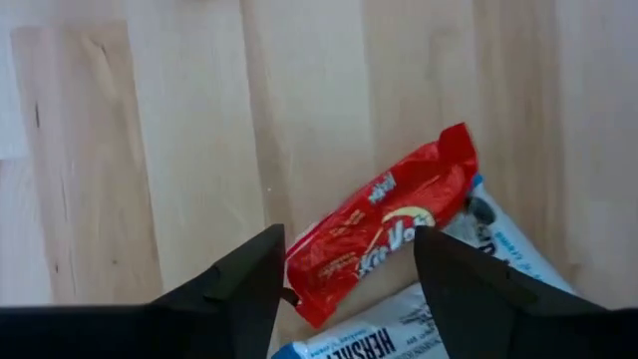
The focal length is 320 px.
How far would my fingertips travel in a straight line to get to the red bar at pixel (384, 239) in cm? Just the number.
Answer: 1.3
